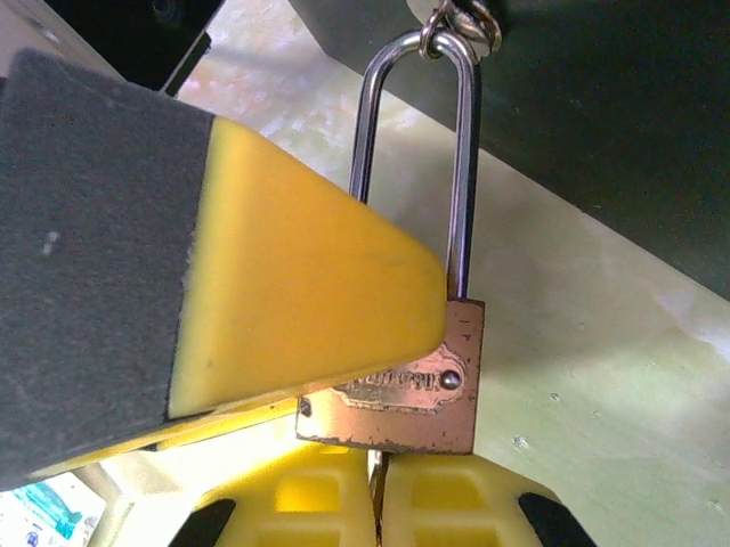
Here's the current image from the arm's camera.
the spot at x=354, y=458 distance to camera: 0.08 m
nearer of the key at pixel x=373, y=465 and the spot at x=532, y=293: the key at pixel x=373, y=465
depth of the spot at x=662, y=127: 0.07 m
